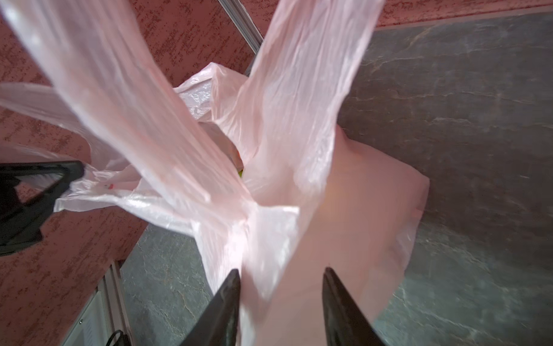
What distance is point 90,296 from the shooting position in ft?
1.82

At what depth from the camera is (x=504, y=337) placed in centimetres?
17.3

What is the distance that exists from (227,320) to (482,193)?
0.901 ft

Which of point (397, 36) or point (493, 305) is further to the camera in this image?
point (397, 36)

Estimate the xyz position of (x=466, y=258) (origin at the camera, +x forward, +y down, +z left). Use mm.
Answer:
(202, 79, -187)

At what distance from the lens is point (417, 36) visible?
327 millimetres

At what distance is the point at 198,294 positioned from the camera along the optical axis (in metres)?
0.36

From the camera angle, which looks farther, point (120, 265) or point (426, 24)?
point (120, 265)

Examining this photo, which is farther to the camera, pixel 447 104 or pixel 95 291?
pixel 95 291

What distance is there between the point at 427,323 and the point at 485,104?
0.793 ft

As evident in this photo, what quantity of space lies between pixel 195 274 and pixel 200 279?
0.02m

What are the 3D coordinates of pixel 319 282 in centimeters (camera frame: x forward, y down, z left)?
(22.3, 11.0, -4.7)

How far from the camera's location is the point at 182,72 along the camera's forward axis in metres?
0.53

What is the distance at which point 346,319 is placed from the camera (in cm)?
6.5

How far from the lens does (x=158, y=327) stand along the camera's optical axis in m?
0.38

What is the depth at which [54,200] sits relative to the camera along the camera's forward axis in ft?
0.61

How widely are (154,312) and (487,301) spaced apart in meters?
0.50

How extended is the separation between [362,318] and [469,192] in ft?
0.79

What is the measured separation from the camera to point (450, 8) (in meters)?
0.31

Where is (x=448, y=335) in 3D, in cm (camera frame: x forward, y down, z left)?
(19.0, 13.9, -15.7)

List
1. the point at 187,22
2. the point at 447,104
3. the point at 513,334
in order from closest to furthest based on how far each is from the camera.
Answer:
the point at 513,334
the point at 447,104
the point at 187,22

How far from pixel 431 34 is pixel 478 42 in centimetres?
6.7

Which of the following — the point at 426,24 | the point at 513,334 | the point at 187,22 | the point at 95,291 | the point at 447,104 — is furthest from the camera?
the point at 95,291
